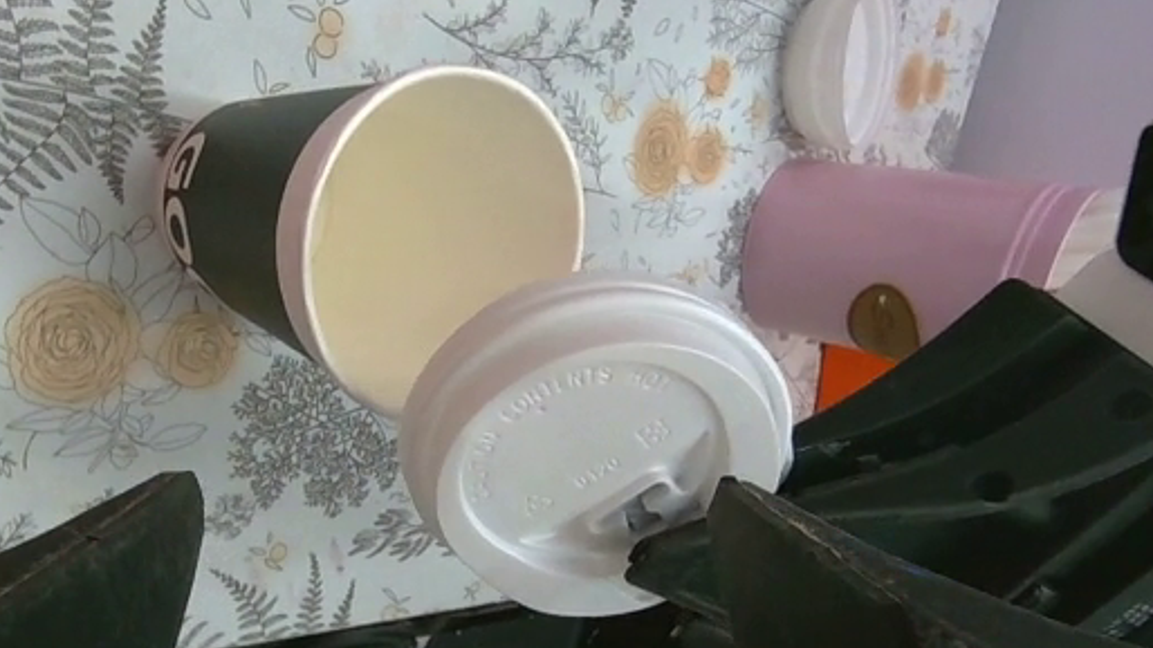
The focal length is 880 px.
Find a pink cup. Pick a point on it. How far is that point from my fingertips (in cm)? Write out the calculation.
Where the fingertips would meet: at (456, 500), depth ≈ 14.9 cm
Pink cup: at (864, 256), depth ≈ 45.8 cm
Ahead = object depth − fingertip depth = 45.8 − 14.9 = 30.9 cm
Right of the fingertips ≈ 21.1 cm
Down from the fingertips ≈ -9.0 cm
Total distance = √(ahead² + right² + down²) = √(30.9² + 21.1² + (-9.0)²) = 38.5 cm
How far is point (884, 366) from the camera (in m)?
0.59
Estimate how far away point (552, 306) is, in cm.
17.6
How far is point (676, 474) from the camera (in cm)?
19.6
